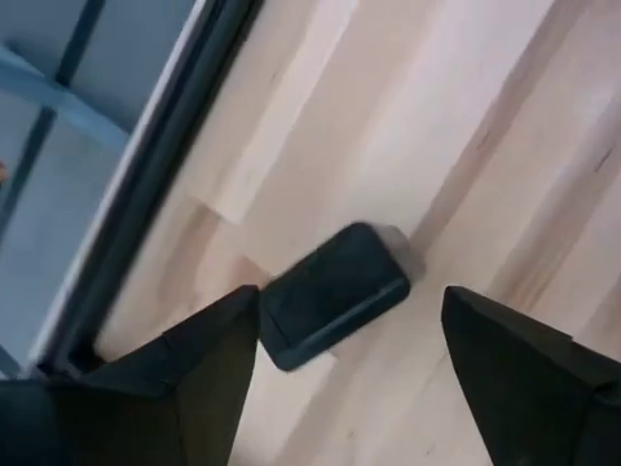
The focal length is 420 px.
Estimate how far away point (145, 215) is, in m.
0.255
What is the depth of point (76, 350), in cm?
26.3
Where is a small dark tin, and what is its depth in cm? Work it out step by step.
Position in the image: (333, 297)
Edge pixels: (302, 260), (350, 332)
Size in the image = sqrt((350 - 302)^2 + (332 - 260)^2) = 87 px
True size ≈ 3.0 cm
Distance from the camera = focal length * true size / size in the image = 420 * 3.0 / 87 = 14.5 cm
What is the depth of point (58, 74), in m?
1.320
